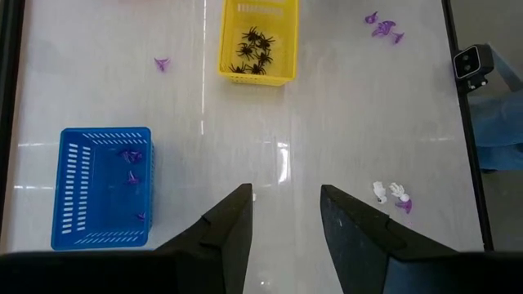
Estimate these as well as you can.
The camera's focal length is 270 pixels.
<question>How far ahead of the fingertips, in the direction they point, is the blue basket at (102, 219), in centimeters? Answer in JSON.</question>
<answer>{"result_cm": 22.2}</answer>
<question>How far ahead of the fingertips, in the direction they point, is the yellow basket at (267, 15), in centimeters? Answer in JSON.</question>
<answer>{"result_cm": 39.7}</answer>
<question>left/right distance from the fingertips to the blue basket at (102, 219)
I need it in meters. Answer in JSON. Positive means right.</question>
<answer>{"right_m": -0.242}</answer>
